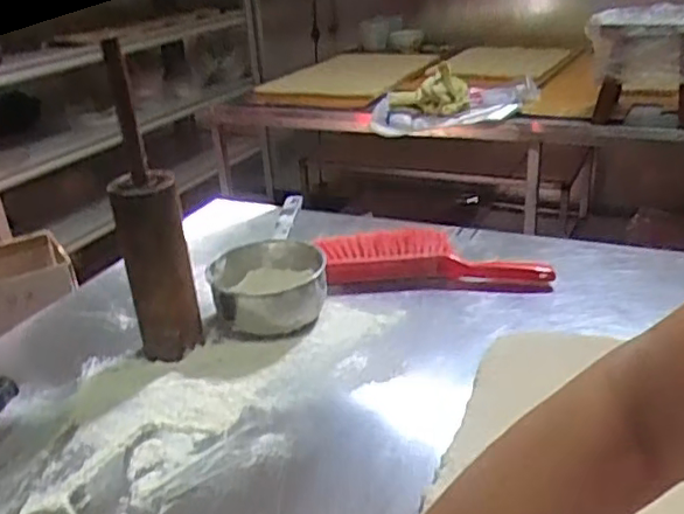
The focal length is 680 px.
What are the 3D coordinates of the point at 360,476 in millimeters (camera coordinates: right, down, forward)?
(19, 227, 705)

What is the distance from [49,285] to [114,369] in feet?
1.870

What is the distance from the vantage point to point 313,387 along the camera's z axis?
32.77 inches

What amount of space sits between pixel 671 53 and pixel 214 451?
1.479m

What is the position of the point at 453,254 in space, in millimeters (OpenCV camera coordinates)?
(172, -4, 1046)

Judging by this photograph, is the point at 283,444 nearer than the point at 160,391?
Yes

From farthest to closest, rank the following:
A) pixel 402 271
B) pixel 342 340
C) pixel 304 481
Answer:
pixel 402 271
pixel 342 340
pixel 304 481

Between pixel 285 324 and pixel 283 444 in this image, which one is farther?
pixel 285 324

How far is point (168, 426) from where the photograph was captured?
0.781 metres

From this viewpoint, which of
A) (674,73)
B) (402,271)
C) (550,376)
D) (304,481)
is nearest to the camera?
(304,481)

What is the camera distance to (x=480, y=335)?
0.911m

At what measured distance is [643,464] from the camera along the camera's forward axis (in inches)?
13.15

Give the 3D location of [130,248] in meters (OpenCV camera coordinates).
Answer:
(-0.271, -0.011, 0.868)

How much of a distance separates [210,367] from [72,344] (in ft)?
0.924

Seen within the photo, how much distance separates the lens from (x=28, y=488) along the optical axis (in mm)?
723

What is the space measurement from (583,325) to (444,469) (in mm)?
340

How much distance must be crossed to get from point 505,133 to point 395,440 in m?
1.326

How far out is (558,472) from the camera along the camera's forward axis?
0.344 metres

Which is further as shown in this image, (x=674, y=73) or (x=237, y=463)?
(x=674, y=73)

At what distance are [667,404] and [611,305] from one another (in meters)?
0.673

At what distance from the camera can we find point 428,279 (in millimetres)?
1058

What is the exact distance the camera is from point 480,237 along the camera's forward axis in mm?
1199

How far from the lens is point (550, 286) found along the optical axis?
1011 millimetres
